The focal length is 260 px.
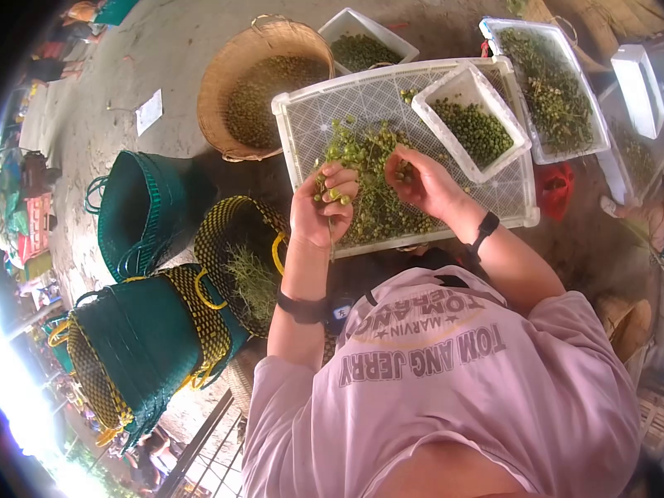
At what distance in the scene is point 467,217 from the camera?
1.068ft

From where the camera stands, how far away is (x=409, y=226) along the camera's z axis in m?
0.822

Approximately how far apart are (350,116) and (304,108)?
0.166m

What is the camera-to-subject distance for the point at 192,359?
0.943m

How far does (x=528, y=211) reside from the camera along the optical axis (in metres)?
0.688

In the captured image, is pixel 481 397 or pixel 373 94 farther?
pixel 373 94

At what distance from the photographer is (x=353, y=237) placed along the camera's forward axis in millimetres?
873

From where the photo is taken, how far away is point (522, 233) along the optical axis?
3.605ft

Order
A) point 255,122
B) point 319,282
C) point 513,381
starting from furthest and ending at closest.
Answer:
1. point 255,122
2. point 319,282
3. point 513,381

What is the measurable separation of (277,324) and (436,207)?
301 millimetres

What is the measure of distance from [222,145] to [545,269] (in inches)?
44.77

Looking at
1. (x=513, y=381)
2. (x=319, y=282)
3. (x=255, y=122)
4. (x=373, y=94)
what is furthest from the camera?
(x=255, y=122)

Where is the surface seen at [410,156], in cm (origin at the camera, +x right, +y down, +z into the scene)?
(10.7, -13.0, 32.8)

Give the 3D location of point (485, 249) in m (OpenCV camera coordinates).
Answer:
(0.218, -0.001, 0.316)

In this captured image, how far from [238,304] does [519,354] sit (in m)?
1.278

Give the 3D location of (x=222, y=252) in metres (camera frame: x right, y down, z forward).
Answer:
(-0.615, 0.016, 1.337)

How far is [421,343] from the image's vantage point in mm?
222

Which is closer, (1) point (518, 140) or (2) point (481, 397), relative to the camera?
(2) point (481, 397)

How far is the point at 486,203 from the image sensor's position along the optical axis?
743 millimetres

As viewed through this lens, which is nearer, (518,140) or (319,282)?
(319,282)

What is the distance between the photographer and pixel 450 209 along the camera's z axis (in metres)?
0.336

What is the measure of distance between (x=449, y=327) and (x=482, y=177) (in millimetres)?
605

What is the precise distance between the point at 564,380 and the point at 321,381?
0.766 feet
